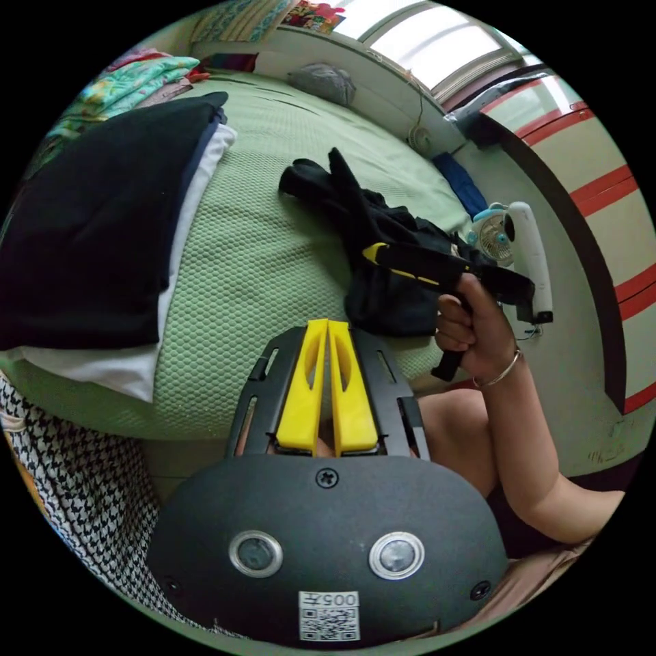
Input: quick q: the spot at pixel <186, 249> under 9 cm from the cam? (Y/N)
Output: N
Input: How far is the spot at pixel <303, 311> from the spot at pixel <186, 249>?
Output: Best guess: 155 mm.
